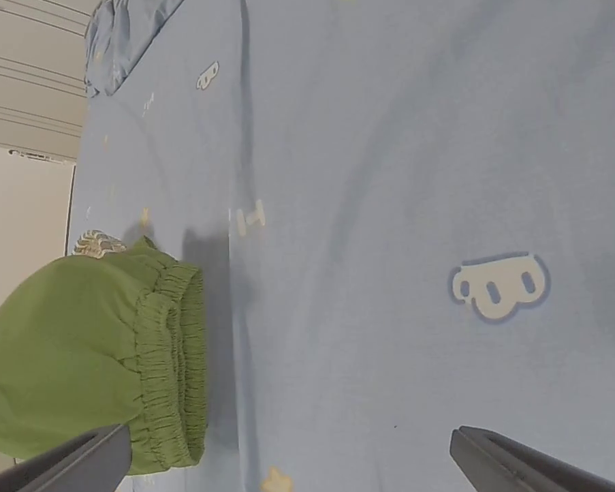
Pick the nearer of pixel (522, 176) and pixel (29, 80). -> pixel (522, 176)
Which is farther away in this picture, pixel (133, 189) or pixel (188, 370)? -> pixel (133, 189)
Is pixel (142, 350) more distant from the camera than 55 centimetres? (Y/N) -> N
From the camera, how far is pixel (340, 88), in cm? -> 26.9
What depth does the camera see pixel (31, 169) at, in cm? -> 228.1
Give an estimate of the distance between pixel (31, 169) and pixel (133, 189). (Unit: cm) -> 257.3
